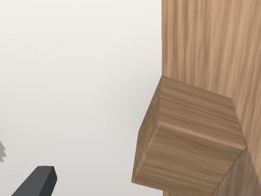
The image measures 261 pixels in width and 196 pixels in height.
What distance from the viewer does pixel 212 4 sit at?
0.158 metres

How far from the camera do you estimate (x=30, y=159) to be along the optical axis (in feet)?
0.789

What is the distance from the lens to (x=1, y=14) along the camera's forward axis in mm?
177

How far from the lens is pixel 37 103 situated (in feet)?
0.685

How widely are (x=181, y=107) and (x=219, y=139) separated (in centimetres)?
2.7

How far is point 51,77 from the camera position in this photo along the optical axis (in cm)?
19.7

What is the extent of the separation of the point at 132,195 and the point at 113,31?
5.73 inches

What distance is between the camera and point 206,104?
172 millimetres

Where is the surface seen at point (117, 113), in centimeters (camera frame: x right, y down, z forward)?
(-0.8, 1.1, 20.6)

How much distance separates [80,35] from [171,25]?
2.10 inches

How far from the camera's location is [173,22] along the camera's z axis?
6.54 inches

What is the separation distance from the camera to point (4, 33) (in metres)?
0.183

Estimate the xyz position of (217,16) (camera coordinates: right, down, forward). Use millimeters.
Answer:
(48, -45, 161)
